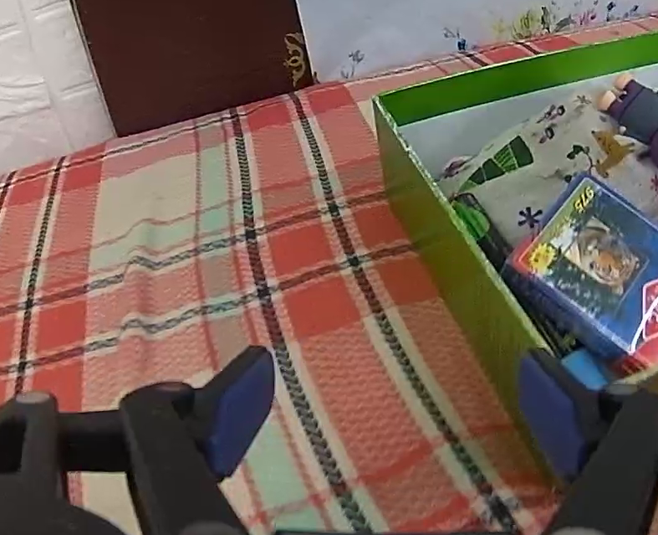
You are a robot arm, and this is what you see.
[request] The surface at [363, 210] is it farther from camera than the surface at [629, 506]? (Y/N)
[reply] Y
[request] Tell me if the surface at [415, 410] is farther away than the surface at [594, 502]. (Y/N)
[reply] Y
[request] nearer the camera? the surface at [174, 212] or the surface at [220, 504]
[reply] Comparing the surface at [174, 212] with the surface at [220, 504], the nearer to the camera is the surface at [220, 504].
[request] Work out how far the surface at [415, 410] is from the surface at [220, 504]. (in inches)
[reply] The straight-line distance between the surface at [415, 410] and the surface at [220, 504] is 7.6 inches.
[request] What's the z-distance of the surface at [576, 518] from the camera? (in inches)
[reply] The surface at [576, 518] is at a depth of 2.5 inches.
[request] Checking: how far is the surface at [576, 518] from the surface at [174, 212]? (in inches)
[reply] The distance of the surface at [576, 518] from the surface at [174, 212] is about 14.2 inches.
